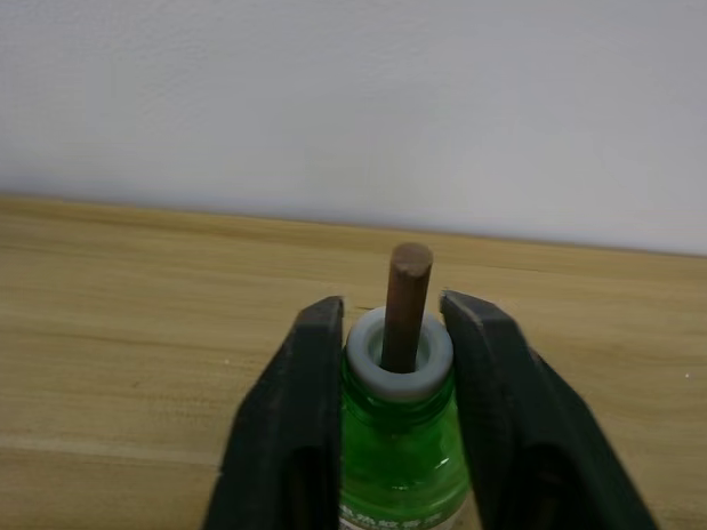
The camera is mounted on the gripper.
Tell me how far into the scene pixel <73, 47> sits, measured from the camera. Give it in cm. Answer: Somewhere near 19.6 cm.
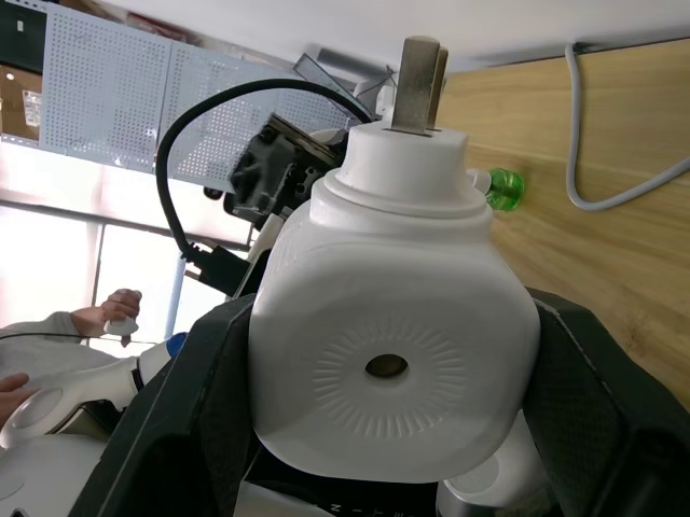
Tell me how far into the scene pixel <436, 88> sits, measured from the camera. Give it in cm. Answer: Somewhere near 8.0 cm.
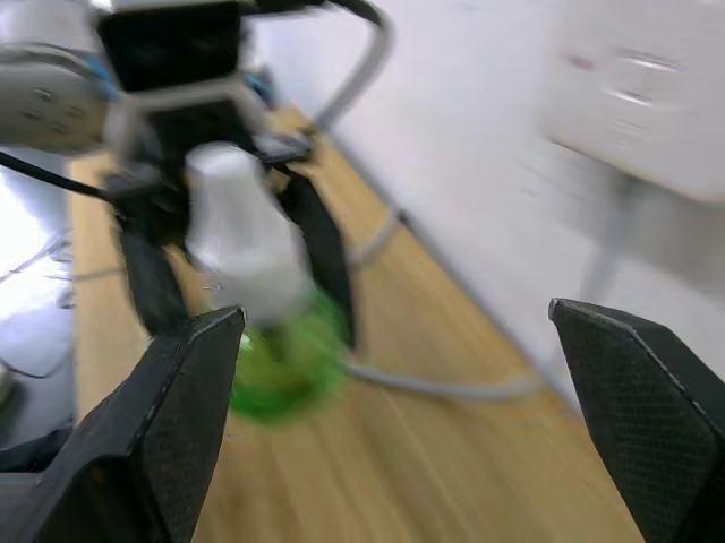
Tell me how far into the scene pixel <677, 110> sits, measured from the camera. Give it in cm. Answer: Somewhere near 14.9 cm.
